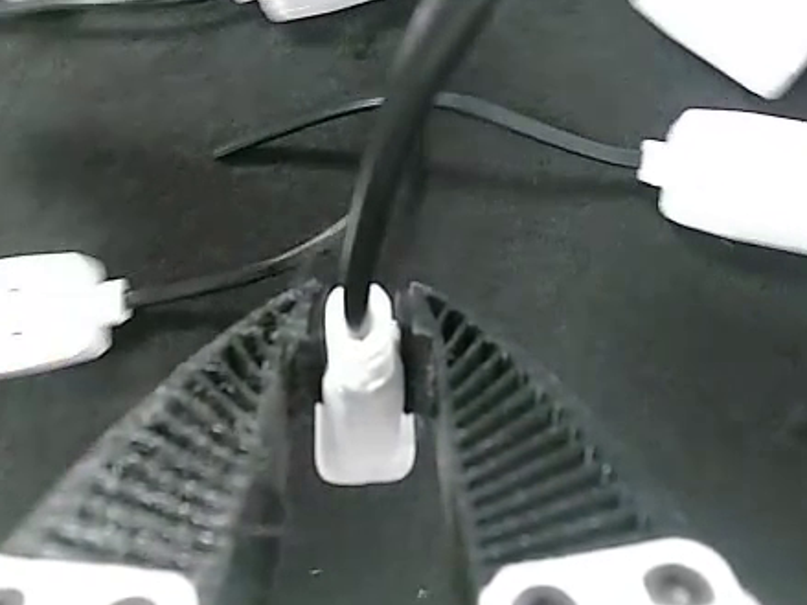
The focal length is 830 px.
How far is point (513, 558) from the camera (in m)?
0.082
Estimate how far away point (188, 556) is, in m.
0.081
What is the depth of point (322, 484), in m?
0.220
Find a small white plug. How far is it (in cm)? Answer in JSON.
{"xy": [364, 410], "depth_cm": 12.4}
